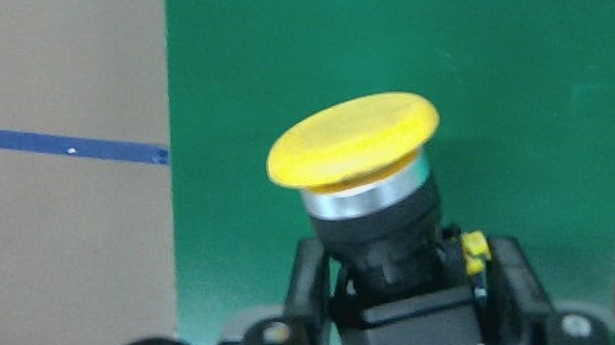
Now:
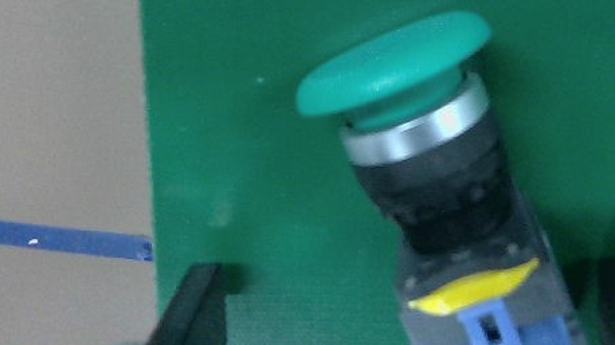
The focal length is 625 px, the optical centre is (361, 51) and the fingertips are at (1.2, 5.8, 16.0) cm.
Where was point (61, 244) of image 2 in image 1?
[94, 153]
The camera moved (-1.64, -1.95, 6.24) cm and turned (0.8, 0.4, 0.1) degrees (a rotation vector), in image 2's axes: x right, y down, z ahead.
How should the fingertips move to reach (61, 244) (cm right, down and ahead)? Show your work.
Same point in image 1: (94, 153)
Lens distortion: small
Corrected for the turn = (94, 153) rotated by (-0.8, -0.4, -0.1) degrees = (88, 163)
Shift in y = 163 - 244 = -81 px
Pixels from centre = 163 - 51 = 112 px
Depth = (focal length * move down - pixels from centre * move ahead) / shift = (625 * (-1.95) - 112 * 6.24) / (-81) = (-1218.75 - 698.88) / (-81) = -1917.63 / (-81) = 23.7 cm
Right of the camera = (x - centre x) * depth / focal length = (61 - 361) * 23.7 / 625 = -11.4 cm
Down from the camera = (y - centre y) * depth / focal length = (244 - 51) * 23.7 / 625 = 7.3 cm
From the fingertips = (right, down, depth) - fingertips = (-11.4, 7.3, 23.7) - (1.2, 5.8, 16.0) = (-12.6, 1.5, 7.7) cm
Would the fingertips close on that exact spot? no
